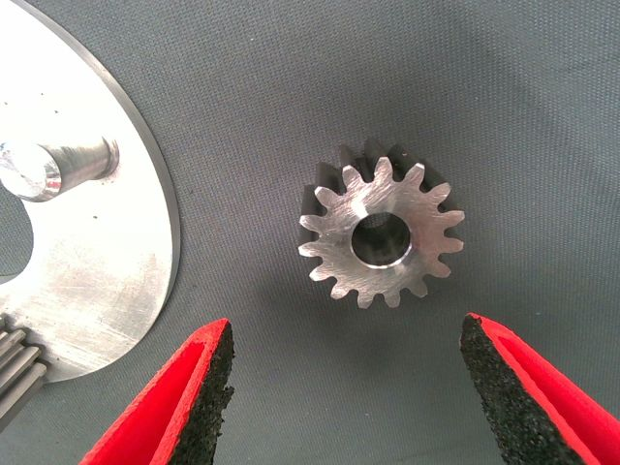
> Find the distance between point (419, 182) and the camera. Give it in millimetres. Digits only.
88
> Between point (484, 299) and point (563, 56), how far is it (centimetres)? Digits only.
8
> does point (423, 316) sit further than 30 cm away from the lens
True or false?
False
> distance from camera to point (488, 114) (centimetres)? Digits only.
10
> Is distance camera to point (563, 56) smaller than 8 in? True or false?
True
